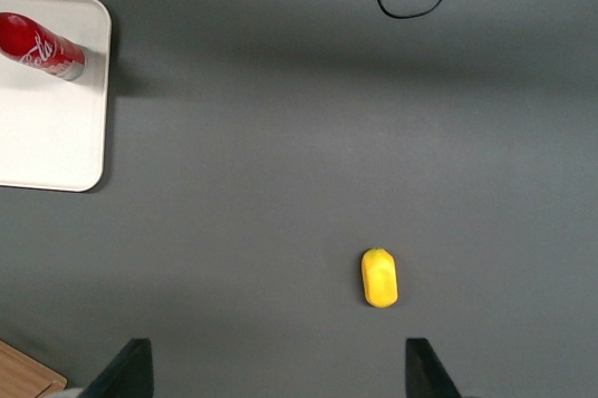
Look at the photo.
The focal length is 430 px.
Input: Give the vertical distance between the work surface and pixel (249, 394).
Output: 0.0 centimeters.
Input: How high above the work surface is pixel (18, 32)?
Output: 13.4 centimeters.
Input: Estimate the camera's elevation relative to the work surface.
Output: 61.0 centimeters.
